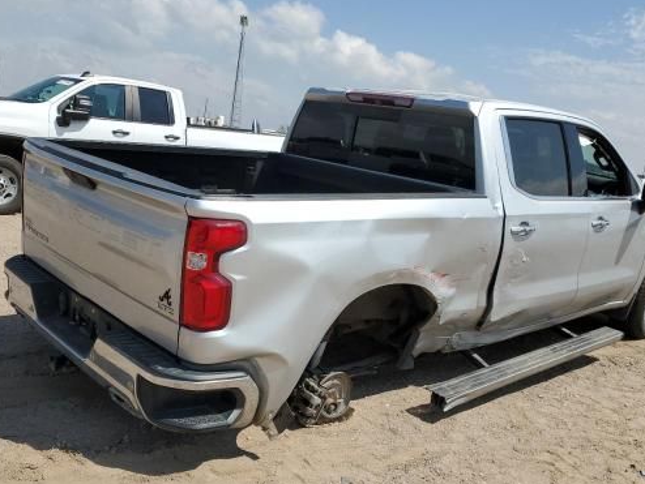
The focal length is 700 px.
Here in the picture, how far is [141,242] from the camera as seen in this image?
3.02m

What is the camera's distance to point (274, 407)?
3.23 metres

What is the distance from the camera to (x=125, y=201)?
10.2 ft

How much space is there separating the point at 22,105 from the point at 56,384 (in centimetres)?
598

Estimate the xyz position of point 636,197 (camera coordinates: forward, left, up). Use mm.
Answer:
(5702, -2510, 353)

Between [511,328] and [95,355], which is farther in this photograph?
[511,328]

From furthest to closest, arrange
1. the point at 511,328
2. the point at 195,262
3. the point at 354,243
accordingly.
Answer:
the point at 511,328 > the point at 354,243 > the point at 195,262

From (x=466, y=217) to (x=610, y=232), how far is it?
198 cm

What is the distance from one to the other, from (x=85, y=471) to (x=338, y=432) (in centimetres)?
140

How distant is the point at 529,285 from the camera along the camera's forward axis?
182 inches

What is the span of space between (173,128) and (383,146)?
5.87 m

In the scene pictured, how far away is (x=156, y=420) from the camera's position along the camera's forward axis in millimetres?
2916

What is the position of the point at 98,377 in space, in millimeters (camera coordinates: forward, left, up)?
(3169, 1030, -624)

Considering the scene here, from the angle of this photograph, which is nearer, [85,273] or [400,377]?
[85,273]

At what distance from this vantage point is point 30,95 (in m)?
9.40

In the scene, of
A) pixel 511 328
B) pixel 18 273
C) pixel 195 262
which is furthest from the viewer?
pixel 511 328

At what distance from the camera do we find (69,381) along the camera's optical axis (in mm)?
4082

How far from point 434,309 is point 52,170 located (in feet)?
7.34

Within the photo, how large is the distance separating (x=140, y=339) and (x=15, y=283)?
4.01 feet

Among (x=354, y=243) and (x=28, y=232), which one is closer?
(x=354, y=243)

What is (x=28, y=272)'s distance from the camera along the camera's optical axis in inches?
154

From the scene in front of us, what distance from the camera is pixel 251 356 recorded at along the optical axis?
3.03 m

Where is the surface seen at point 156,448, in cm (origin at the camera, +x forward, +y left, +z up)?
(347, 84, -104)
